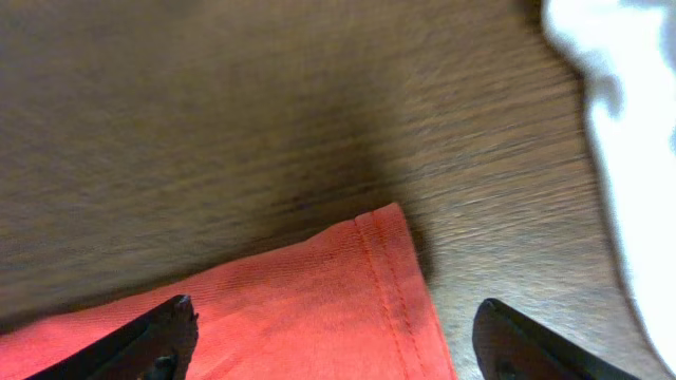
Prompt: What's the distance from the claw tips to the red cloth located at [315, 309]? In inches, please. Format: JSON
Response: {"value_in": 0.9}

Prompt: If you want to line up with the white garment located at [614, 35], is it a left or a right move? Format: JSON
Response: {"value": "right"}

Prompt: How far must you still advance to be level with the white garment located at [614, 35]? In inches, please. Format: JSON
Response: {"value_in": 1.8}

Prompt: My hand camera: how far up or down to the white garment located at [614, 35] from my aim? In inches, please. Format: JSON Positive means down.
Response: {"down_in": -2.8}

